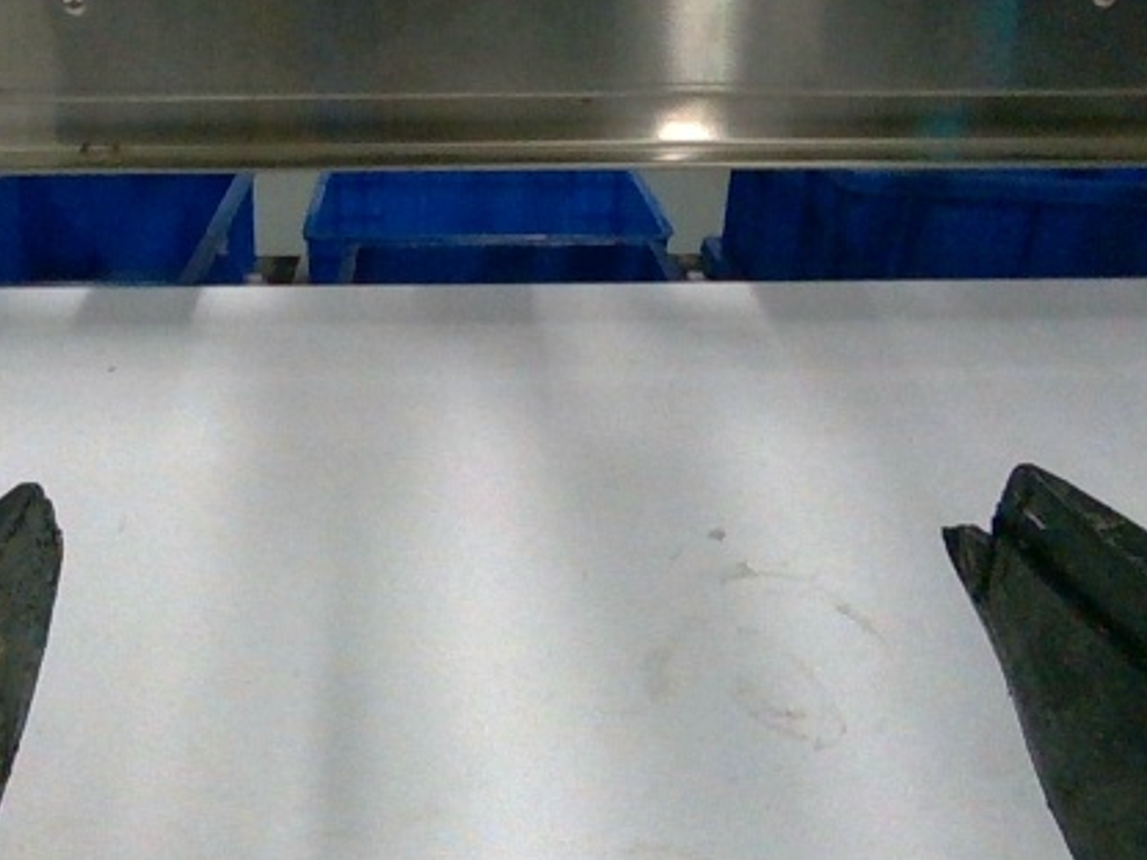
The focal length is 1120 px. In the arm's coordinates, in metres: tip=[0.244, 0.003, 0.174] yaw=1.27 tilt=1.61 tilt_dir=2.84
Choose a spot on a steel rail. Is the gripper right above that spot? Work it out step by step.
Steel rail: at (406, 42)
Spot straight below the gripper: below the image
Offset right in the image: about -0.017 m
Offset up in the image: about 0.363 m
Image right, in the arm's axes = (cos(yaw), sin(yaw)) = (cos(1.27), sin(1.27)) = (0.296, 0.955)
Image up, in the arm's axes = (-sin(yaw), cos(yaw)) = (-0.955, 0.296)
Move = offset right * image right + offset up * image up = -0.017 * (0.296, 0.955) + 0.363 * (-0.955, 0.296) = (-0.352, 0.091) m
Goal = tip + move = (0.244, 0.003) + (-0.352, 0.091) = (-0.108, 0.094) m
Length of the move = sqrt((-0.352)^2 + 0.091^2) = 0.364 m
Lined up (within 0.02 m)? 0.364 >= 0.02, so no
